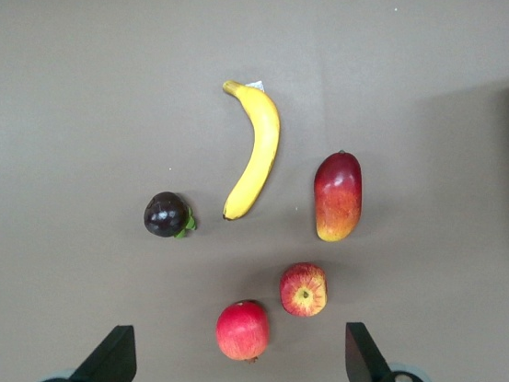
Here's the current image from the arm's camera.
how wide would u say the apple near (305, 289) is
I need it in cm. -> Something like 6.1cm.
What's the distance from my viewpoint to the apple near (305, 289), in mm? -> About 470mm.
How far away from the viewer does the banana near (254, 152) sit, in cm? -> Around 47.6cm.
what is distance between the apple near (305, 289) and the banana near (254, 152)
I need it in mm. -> They're about 193mm apart.
